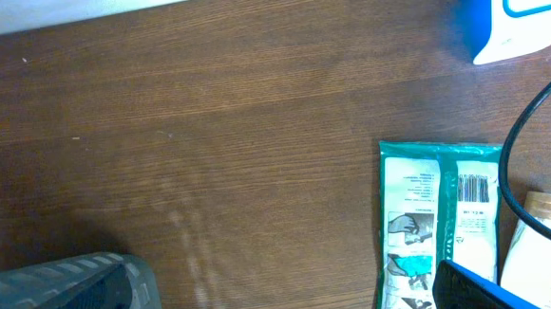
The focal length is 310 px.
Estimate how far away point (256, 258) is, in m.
0.375
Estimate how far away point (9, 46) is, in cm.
40.9
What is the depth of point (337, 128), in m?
0.374
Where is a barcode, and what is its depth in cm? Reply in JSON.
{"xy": [471, 183], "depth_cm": 34.5}
